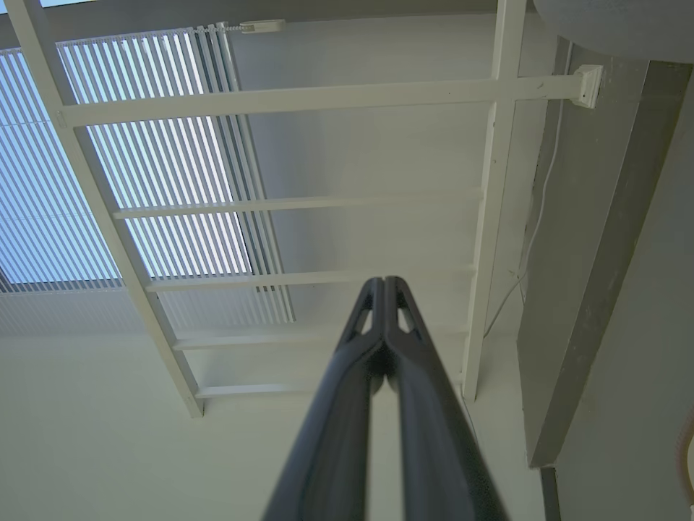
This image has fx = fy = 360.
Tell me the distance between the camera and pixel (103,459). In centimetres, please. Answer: The camera sees pixel (103,459) at a depth of 112.6 cm.
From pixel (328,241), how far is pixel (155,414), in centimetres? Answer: The distance from pixel (328,241) to pixel (155,414) is 78.7 cm.
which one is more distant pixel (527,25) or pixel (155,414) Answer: Comparing how far pixel (527,25) and pixel (155,414) are from the camera, the farther is pixel (155,414).
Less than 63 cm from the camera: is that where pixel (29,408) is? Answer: Nope
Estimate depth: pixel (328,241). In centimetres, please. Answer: By my estimate, pixel (328,241) is 111.3 cm from the camera.
